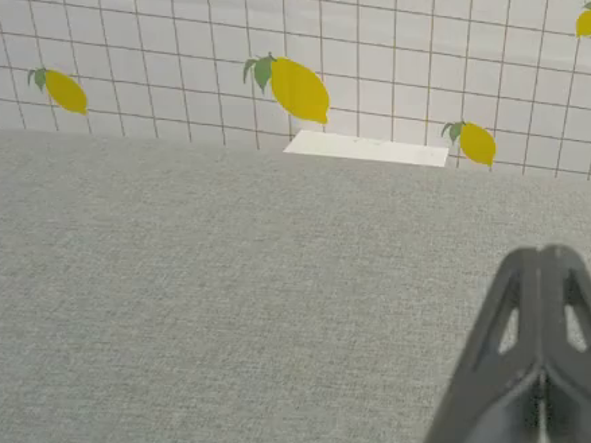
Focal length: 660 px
How long would a straight line from the point at (249, 269) to the point at (89, 415) be?
A) 9.7 centimetres B) 6.5 centimetres
-> A) 9.7 centimetres
Please tell me whether the point at (174, 232) or the point at (53, 84) is farther from the camera.
A) the point at (53, 84) B) the point at (174, 232)
-> A) the point at (53, 84)
The point at (349, 76) is how far from the camera?
A) 63.3 centimetres B) 42.6 centimetres C) 93.8 centimetres D) 28.8 centimetres
-> C) 93.8 centimetres
Measure the point at (284, 66) to the point at (53, 84), straight line.
A) 34.7 centimetres B) 68.2 centimetres
-> A) 34.7 centimetres
what is distance of the point at (284, 66) to the camera
A) 96.1 centimetres B) 185.9 centimetres
-> A) 96.1 centimetres
Tell me the distance from the viewpoint to the point at (89, 415).
A) 40.2 centimetres B) 91.5 centimetres C) 60.6 centimetres D) 26.6 centimetres
-> D) 26.6 centimetres
Camera-to-point at (7, 259) range?
A) 71.0 centimetres B) 18.2 centimetres C) 140.2 centimetres D) 35.9 centimetres
-> D) 35.9 centimetres
